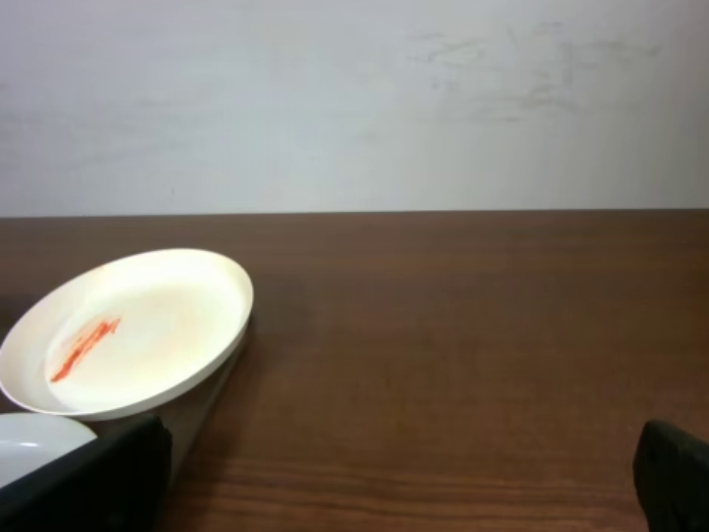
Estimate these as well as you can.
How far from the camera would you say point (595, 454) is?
I'd estimate 281 mm.
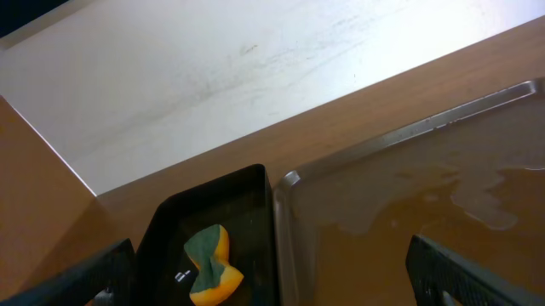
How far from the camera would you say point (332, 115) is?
I'd estimate 552 mm.
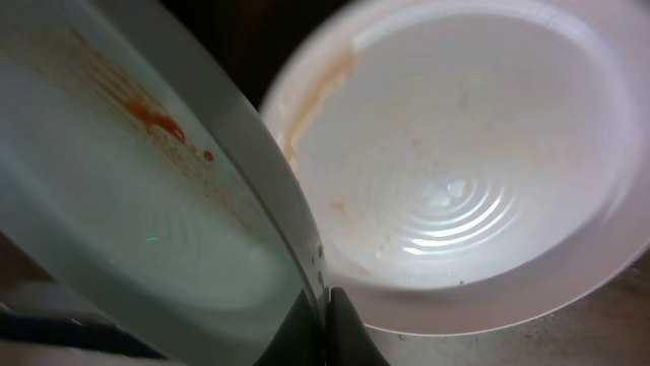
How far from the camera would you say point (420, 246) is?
I'd estimate 181 mm.
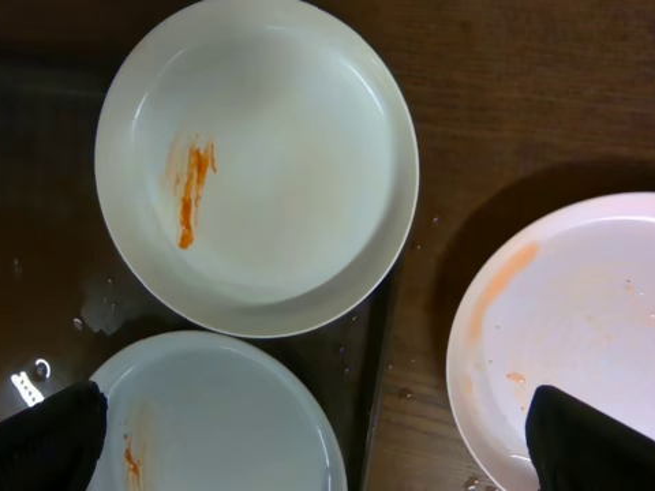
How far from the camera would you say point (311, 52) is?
I'd estimate 239 mm.
